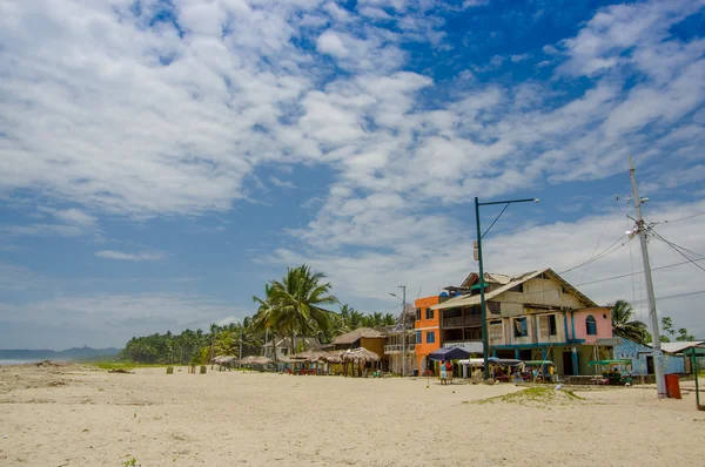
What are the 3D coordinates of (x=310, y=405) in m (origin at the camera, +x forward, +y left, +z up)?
(17.41, 1.47, -6.05)

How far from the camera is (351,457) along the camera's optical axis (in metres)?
8.66

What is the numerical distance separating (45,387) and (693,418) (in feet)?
83.0

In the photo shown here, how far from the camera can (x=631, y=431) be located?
34.4ft

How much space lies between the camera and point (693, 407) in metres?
14.5

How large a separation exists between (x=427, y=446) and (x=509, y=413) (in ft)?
15.3

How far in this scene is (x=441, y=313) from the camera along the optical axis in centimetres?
4266

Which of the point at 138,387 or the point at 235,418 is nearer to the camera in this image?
the point at 235,418

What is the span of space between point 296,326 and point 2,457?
41339 mm

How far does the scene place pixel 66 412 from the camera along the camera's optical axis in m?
13.4

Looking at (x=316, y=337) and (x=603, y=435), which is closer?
(x=603, y=435)

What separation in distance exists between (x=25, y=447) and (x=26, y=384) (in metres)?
19.9

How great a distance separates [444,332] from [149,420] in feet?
108

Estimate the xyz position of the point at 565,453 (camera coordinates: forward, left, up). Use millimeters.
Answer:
(8656, -3725, -3848)

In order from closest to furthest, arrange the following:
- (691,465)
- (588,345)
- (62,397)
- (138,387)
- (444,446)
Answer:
(691,465), (444,446), (62,397), (138,387), (588,345)

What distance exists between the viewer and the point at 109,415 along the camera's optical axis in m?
13.0

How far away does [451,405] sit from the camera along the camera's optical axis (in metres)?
15.8

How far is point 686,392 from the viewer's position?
20.7 m

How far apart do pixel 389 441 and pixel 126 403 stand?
11.2 m

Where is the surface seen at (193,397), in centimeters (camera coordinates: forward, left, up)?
(2086, 670, -690)

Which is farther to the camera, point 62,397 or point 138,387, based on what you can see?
point 138,387

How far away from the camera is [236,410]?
51.8ft

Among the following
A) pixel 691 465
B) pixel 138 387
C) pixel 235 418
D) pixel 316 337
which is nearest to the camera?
pixel 691 465
